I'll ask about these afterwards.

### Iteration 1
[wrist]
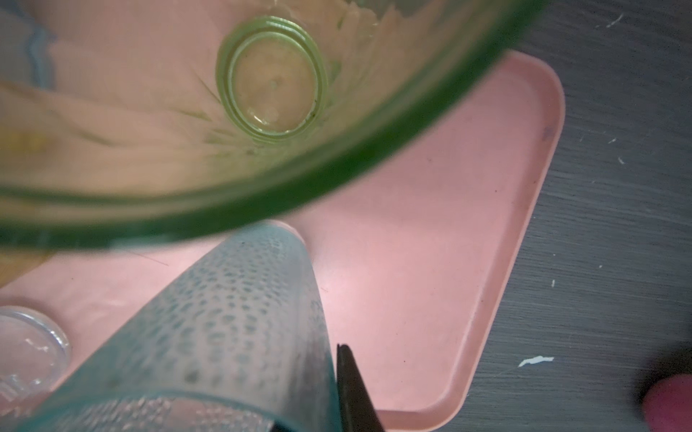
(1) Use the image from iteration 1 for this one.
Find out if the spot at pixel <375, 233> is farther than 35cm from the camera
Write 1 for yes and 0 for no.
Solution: 0

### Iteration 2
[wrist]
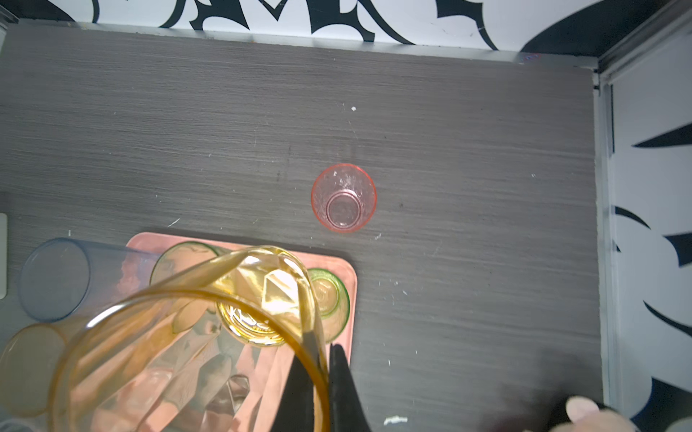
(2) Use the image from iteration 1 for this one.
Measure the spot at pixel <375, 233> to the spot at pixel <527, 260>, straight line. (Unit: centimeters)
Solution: 13.0cm
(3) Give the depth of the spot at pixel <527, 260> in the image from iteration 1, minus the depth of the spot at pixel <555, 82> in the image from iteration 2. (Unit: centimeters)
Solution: -21.5cm
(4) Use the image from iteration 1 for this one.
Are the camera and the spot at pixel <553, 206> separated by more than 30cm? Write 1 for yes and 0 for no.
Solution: 0
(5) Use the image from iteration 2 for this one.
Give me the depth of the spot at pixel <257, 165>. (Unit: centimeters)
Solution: 41.6cm
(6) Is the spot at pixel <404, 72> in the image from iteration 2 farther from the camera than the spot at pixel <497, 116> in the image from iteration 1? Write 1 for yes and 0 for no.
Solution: 1
